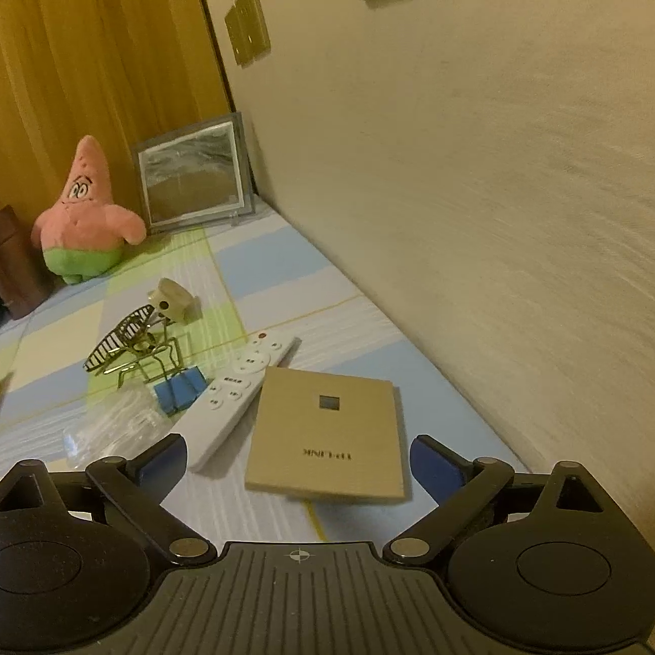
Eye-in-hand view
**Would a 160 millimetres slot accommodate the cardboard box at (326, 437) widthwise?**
Yes.

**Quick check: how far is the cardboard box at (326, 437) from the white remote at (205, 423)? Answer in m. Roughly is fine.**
0.09

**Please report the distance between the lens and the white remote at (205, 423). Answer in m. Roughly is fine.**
0.25

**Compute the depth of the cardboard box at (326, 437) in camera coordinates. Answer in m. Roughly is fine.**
0.21

